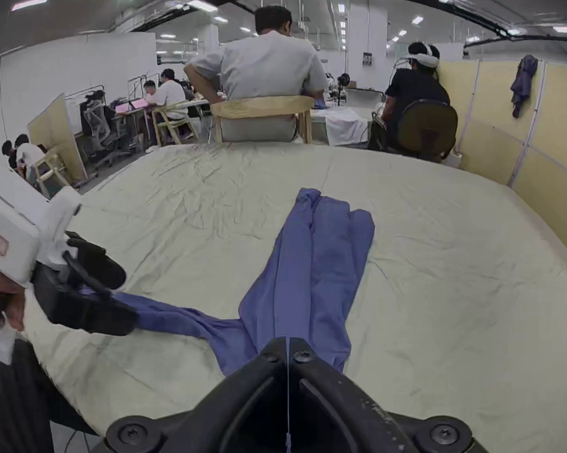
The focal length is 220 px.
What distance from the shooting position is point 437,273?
0.348 metres

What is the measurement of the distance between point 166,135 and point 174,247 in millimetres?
3544

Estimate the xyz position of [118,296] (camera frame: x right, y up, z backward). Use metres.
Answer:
(-0.307, -0.122, -0.328)

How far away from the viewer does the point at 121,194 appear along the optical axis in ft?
2.239

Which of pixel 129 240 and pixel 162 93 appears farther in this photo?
pixel 162 93

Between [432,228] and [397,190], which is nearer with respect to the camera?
[432,228]

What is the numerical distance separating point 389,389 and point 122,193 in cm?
92.6

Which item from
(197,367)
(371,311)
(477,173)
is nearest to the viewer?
(197,367)

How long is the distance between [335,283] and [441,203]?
1.570 feet

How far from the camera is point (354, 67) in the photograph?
4834 millimetres

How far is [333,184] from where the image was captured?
65.1 cm

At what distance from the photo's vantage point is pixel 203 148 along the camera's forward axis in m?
1.056

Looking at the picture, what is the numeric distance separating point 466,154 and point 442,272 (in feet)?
6.954

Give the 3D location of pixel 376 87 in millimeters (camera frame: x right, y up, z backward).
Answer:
(2437, 3819, -4988)

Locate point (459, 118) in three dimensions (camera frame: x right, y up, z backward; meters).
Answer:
(1.854, 1.203, -1.738)

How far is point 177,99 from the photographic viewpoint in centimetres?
270.2

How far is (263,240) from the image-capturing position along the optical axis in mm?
446

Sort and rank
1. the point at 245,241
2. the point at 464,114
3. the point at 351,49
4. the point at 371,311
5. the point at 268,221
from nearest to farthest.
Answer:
1. the point at 371,311
2. the point at 245,241
3. the point at 268,221
4. the point at 464,114
5. the point at 351,49

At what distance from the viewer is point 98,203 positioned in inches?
25.48

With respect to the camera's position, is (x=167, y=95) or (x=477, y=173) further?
(x=167, y=95)

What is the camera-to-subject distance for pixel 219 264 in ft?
1.298

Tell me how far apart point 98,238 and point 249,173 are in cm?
50.9

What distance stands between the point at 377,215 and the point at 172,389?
20.71 inches
